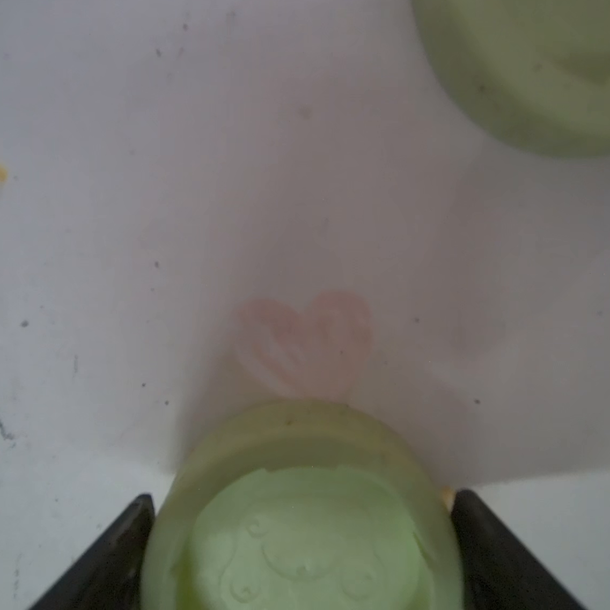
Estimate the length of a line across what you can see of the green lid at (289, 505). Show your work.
Actual size ≈ 6.1 cm
Endpoints: (163, 505), (443, 505)
Size in pixels = 443 - 163 = 280 px
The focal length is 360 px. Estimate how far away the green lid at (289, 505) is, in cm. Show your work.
Distance from the camera = focal length × actual size / size in pixels = 360 × 6.1 / 280 = 7.8 cm
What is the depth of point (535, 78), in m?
0.067
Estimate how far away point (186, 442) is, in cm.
10.7
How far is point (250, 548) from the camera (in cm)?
8.3
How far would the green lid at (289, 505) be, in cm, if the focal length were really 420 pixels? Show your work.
Distance from the camera = focal length × actual size / size in pixels = 420 × 6.1 / 280 = 9.2 cm
